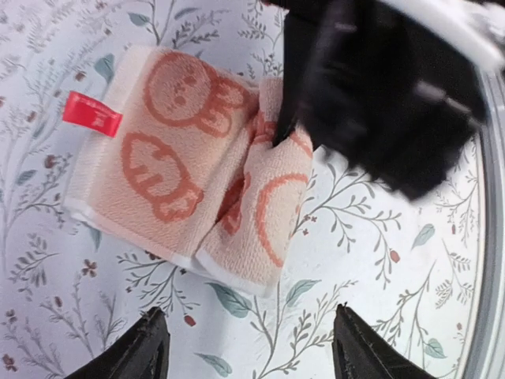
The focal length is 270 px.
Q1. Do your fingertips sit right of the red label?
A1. Yes

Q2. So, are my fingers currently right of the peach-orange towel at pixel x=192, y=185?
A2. Yes

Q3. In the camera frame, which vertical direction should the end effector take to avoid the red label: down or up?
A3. down

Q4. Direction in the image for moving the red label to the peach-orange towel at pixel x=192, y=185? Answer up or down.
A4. down

